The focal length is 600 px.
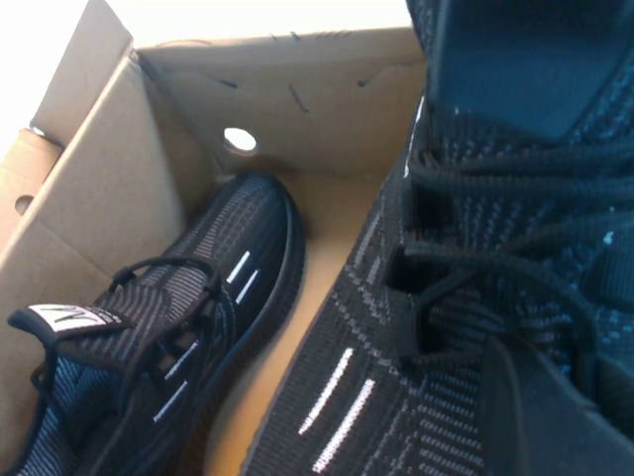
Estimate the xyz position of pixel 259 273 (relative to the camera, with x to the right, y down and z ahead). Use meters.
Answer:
(-0.034, 0.016, 0.368)

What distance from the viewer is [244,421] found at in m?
0.359

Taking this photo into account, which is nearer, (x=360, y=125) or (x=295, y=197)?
(x=360, y=125)

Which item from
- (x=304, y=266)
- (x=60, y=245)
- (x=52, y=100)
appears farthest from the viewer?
(x=52, y=100)

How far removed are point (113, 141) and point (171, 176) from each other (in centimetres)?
6.0

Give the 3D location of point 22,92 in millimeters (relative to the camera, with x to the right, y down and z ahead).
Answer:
(-261, -138, 541)

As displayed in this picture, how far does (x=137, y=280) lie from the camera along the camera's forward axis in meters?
0.358

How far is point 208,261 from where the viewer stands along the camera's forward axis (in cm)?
35.5

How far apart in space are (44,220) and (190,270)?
8.7cm

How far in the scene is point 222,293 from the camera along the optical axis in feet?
1.134

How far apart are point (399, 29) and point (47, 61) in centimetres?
38.7

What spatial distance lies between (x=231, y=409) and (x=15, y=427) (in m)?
0.120

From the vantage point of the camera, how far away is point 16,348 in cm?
33.2

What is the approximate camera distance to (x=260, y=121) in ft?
1.370

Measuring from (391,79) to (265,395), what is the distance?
200 millimetres

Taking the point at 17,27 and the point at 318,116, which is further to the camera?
the point at 17,27

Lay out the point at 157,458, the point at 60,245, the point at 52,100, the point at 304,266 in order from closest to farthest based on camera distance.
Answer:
the point at 157,458, the point at 60,245, the point at 304,266, the point at 52,100

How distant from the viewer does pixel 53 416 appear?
0.320m

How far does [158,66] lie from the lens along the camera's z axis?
403 millimetres

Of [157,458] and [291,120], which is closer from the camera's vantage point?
[157,458]

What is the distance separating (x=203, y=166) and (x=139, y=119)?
0.249ft

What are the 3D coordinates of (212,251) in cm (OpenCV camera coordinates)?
(-6.1, 0.3, 36.2)

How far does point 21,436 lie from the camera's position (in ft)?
1.115
